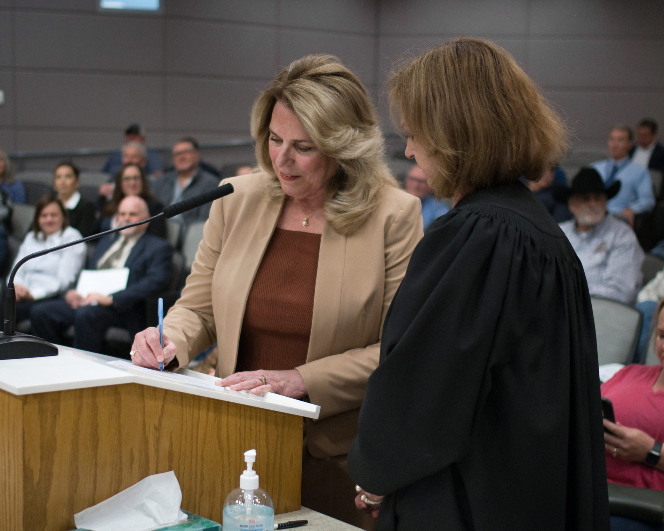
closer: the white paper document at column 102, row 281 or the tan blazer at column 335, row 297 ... The tan blazer
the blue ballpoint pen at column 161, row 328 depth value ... 2.05 metres
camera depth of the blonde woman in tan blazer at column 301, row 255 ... 2.29 metres
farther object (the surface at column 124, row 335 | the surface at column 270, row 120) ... The surface at column 124, row 335
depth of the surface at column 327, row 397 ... 2.14 metres
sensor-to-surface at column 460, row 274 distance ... 1.64 metres
